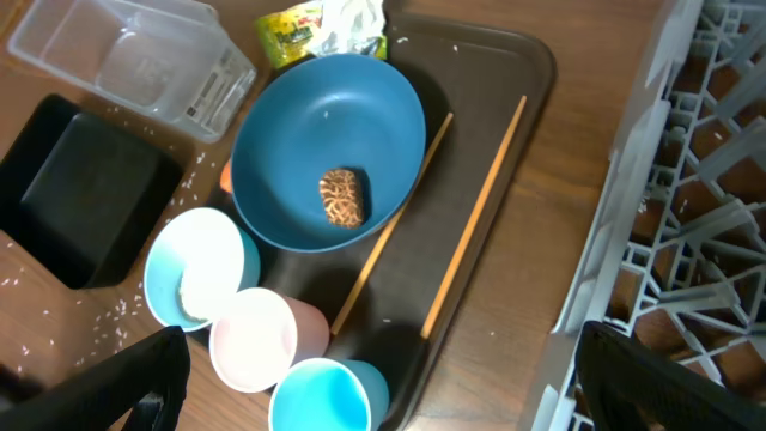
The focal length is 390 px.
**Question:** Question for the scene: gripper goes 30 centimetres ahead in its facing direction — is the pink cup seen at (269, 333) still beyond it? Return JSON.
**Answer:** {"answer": false}

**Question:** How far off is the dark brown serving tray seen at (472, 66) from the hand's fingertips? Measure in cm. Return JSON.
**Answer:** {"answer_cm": 36.3}

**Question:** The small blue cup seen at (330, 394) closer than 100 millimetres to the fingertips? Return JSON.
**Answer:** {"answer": false}

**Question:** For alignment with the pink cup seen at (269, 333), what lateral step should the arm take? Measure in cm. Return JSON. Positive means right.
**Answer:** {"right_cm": -8.6}

